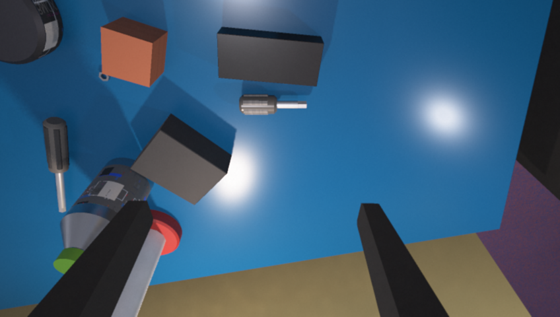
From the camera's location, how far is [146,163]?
34.4cm

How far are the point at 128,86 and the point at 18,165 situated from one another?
216mm

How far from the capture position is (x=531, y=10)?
0.281m

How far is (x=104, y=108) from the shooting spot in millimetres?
346

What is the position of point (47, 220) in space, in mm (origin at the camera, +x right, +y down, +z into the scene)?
(-366, 99, 463)

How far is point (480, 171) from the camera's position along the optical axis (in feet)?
1.303

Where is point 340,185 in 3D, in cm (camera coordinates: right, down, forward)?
(8.5, 3.8, 41.4)

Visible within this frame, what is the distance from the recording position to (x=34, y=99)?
340 millimetres

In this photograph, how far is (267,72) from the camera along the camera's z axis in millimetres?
291

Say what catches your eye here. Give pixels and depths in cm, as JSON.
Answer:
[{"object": "bottle", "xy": [99, 207], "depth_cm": 31.9}, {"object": "can", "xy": [28, 30], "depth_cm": 26.2}, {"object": "box", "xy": [182, 160], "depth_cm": 34.2}, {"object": "block", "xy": [269, 56], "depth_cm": 28.2}, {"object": "nut", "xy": [103, 76], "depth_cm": 32.2}, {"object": "screwdriver", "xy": [265, 104], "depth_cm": 31.8}]

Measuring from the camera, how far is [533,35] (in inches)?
11.59

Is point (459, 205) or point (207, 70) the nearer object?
point (207, 70)

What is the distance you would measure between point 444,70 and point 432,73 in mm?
13

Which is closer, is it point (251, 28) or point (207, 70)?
point (251, 28)

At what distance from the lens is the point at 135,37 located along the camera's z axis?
25.8 cm

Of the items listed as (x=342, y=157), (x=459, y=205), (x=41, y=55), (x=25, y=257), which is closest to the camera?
(x=41, y=55)

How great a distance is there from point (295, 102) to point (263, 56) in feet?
0.214

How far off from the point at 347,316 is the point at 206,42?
502mm
